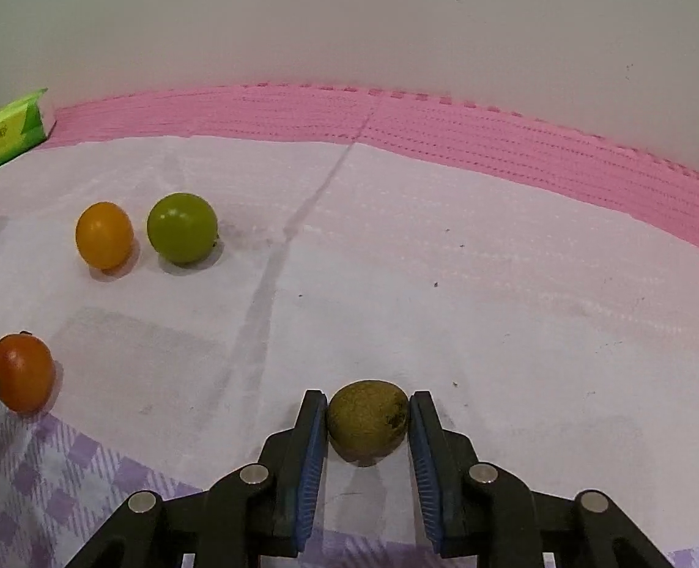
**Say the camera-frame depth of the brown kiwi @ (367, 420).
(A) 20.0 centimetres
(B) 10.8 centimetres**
B

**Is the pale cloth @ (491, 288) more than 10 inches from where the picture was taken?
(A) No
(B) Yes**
A

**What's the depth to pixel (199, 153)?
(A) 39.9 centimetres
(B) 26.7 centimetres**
B

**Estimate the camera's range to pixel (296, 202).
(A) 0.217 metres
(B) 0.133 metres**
A

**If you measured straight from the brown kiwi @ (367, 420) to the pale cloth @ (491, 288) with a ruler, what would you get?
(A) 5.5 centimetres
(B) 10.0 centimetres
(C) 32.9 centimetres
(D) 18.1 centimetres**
B

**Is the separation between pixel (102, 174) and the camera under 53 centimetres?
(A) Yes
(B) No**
A

